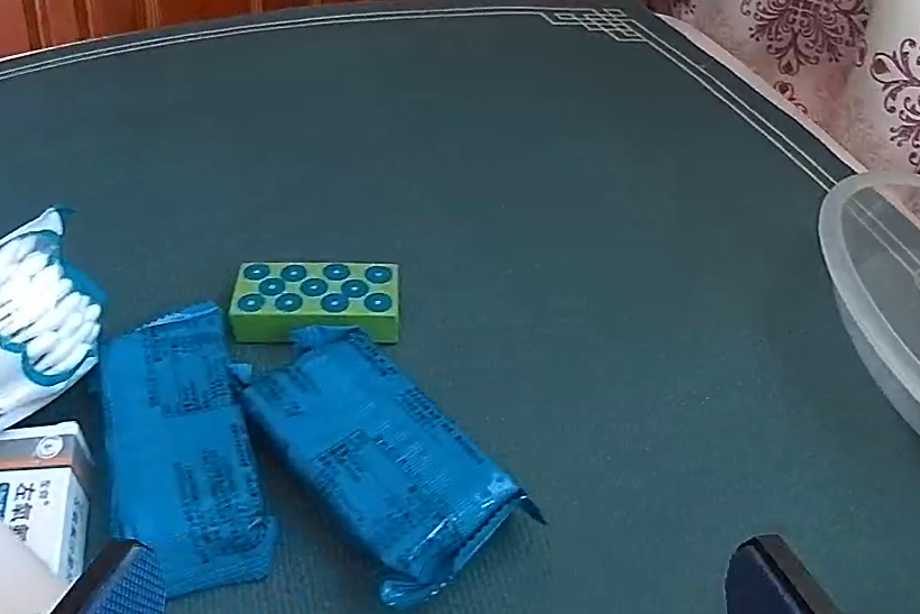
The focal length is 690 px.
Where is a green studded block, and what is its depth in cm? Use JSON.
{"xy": [278, 300], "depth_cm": 24.1}
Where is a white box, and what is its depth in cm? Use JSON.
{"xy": [36, 473], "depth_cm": 17.5}
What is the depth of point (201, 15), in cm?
89.1
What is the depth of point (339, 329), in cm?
22.9
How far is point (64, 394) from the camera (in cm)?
21.0
